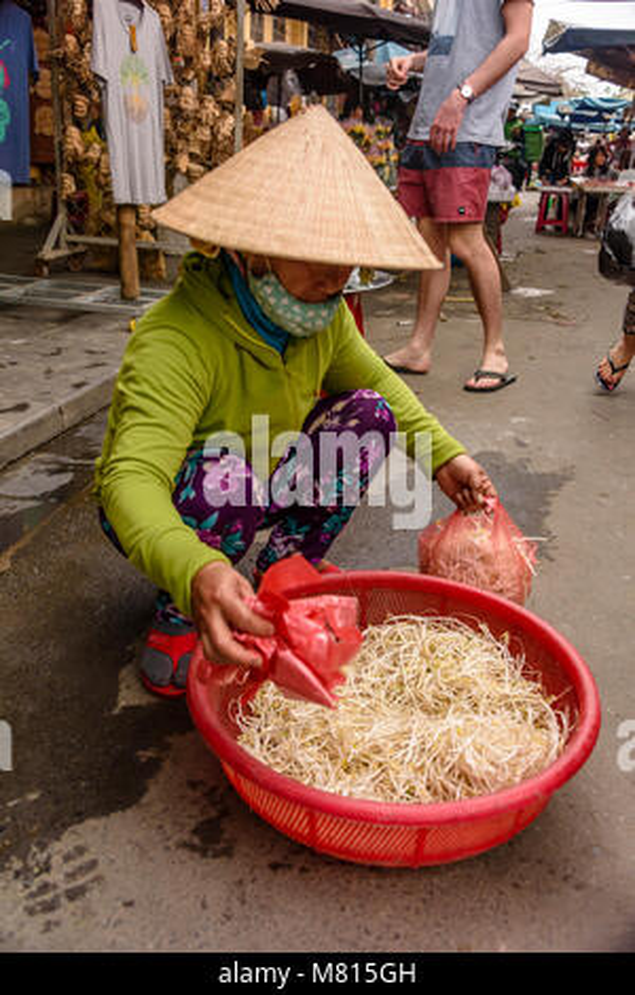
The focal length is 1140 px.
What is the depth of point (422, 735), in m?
1.627
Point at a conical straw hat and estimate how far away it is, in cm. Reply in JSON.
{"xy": [301, 202], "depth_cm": 155.1}
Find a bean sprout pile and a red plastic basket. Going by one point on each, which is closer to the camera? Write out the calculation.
Bean sprout pile: pixel (415, 718), depth ≈ 168.9 cm
Red plastic basket: pixel (401, 818), depth ≈ 138.1 cm
Depths: 138.1 < 168.9
Closer to the camera: red plastic basket
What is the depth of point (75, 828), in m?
1.576
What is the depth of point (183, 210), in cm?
163.0
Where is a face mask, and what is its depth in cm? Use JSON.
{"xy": [293, 308], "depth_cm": 166.4}
